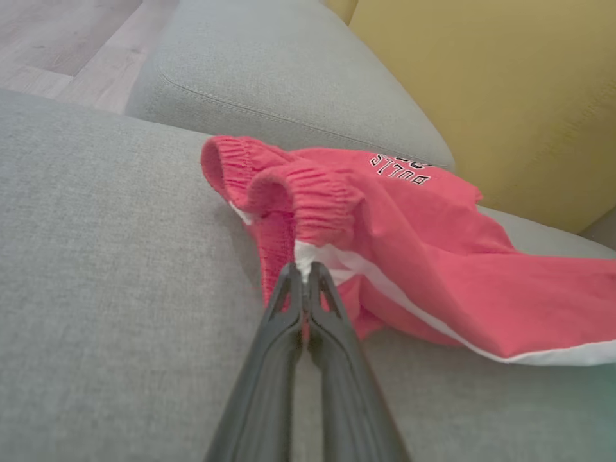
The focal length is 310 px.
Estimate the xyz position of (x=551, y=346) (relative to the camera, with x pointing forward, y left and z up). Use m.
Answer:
(0.169, -0.135, -0.064)

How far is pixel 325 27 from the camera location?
0.852m

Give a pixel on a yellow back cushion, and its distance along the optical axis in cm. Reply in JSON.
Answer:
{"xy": [534, 89], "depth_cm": 53.5}

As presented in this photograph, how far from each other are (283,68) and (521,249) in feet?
1.372

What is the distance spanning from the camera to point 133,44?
3.961ft

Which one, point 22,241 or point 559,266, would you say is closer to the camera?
point 22,241

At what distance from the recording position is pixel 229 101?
421 millimetres

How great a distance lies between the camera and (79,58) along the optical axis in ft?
3.277

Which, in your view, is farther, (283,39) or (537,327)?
(283,39)

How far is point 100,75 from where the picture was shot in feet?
3.199

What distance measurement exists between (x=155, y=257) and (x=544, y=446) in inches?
9.00

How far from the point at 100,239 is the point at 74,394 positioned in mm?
76

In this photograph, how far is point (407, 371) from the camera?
0.161m

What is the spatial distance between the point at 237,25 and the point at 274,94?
0.744ft

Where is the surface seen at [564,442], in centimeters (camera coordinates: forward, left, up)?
(16.5, -14.4, -11.8)

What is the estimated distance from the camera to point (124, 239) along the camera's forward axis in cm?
15.9

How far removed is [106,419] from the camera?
10.4cm

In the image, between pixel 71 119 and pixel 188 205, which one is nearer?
pixel 188 205

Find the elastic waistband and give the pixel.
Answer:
(304, 198)

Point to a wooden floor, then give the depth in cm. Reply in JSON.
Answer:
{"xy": [9, 38], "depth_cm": 93.8}
